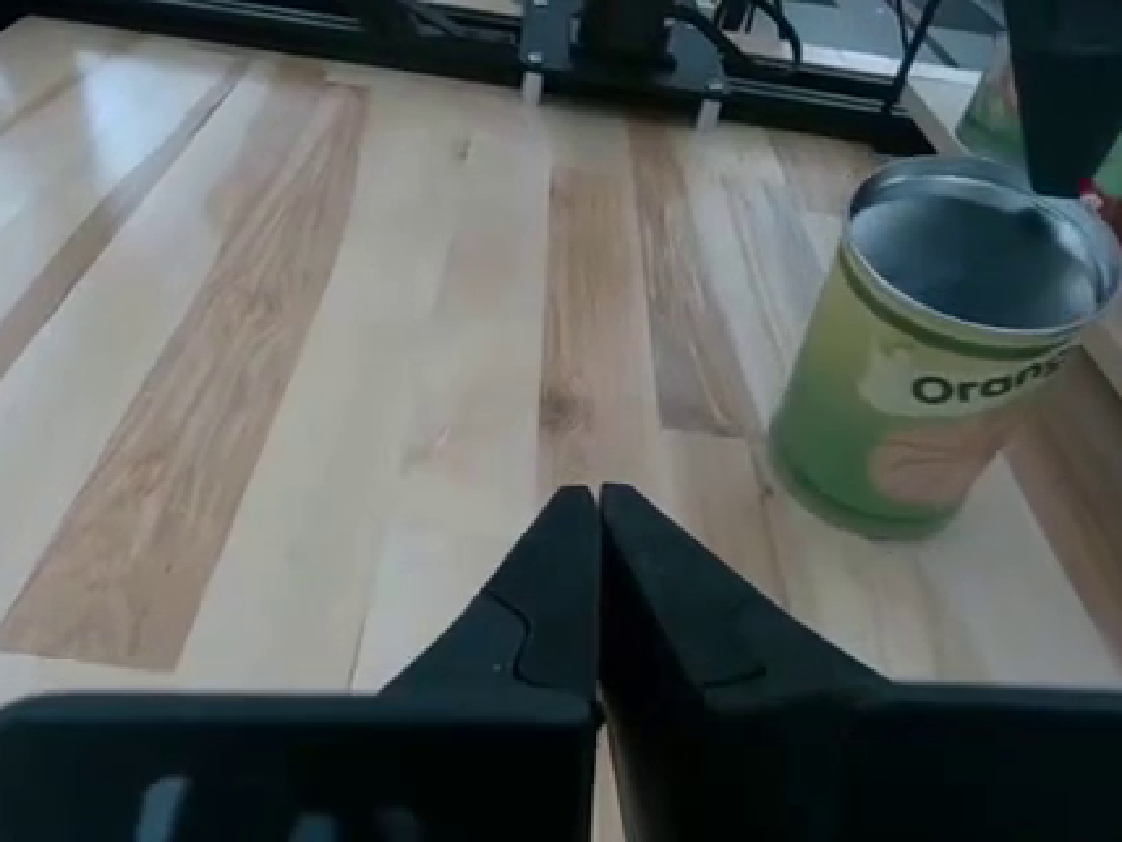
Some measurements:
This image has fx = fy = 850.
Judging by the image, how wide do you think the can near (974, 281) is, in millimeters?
Around 63 mm.
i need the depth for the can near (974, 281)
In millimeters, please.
Around 229 mm.
